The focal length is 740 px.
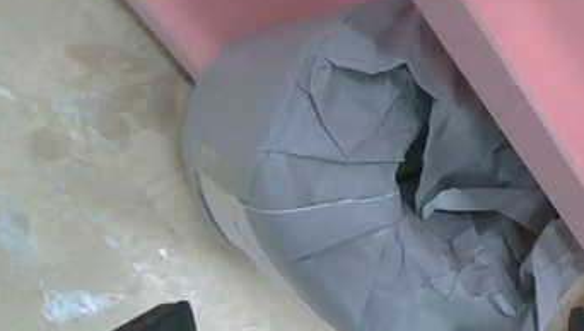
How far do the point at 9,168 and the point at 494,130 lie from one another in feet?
0.60

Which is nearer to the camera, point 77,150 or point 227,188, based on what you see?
point 227,188

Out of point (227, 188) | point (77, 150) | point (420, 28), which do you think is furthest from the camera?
point (77, 150)

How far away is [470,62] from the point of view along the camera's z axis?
0.15m

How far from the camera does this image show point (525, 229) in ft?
0.68

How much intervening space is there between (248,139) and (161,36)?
11.8 cm

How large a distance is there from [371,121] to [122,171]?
150mm

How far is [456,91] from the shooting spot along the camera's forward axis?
0.628ft

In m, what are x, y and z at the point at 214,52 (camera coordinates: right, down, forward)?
(-0.028, -0.043, 0.289)

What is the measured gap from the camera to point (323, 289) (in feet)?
0.62

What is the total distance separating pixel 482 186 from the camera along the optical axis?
0.21m

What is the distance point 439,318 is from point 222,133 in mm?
82

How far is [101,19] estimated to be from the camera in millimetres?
306

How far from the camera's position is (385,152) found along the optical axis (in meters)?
0.19

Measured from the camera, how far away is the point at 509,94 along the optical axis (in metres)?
0.15

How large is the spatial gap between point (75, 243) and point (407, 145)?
16.0cm

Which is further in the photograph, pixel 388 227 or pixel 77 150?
pixel 77 150

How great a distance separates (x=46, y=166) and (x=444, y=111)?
0.558 feet

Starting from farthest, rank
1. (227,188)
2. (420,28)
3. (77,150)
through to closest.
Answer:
(77,150), (227,188), (420,28)

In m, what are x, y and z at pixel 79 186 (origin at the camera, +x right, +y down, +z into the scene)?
(-0.080, 0.009, 0.302)

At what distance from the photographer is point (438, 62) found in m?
0.18

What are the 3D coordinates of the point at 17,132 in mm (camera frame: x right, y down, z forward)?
(-100, -12, 294)
